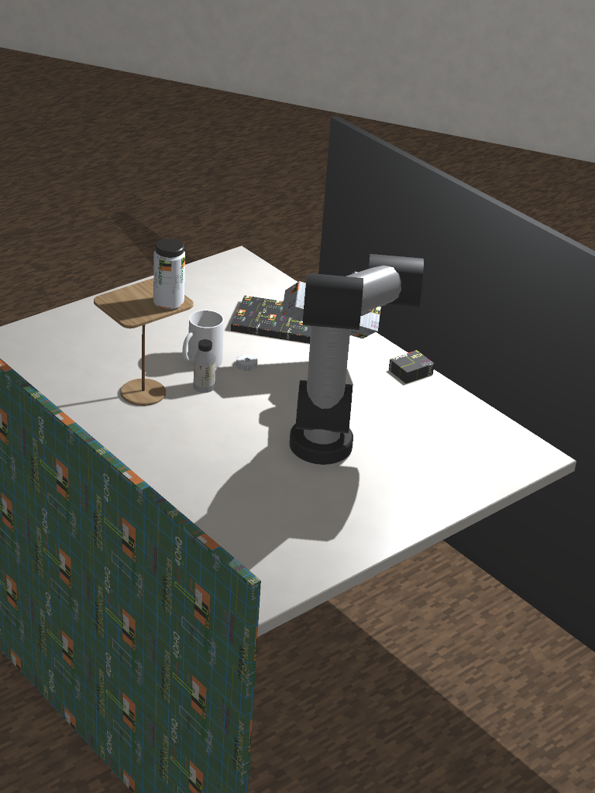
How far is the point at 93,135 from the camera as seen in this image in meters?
6.191

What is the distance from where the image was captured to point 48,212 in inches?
220.65

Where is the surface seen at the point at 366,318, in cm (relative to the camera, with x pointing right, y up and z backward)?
(15.3, 17.3, -335.5)

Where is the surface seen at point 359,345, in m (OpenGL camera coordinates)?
(0.145, 0.121, -3.546)

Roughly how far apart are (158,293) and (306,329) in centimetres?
51.5

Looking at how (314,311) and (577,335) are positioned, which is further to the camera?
(577,335)

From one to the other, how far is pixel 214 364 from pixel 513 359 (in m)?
0.806

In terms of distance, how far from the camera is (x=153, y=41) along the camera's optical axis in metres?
6.659

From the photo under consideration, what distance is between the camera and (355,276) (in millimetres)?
2970

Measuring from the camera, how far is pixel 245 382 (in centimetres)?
338.4

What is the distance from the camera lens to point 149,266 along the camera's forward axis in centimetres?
531.5

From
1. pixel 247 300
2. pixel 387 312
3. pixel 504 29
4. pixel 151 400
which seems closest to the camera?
pixel 151 400

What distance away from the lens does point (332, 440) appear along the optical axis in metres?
3.147

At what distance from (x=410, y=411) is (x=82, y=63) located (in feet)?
13.200

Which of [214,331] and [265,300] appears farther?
[265,300]

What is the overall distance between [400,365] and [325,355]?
477 mm

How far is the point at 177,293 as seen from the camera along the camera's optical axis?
3.145 meters
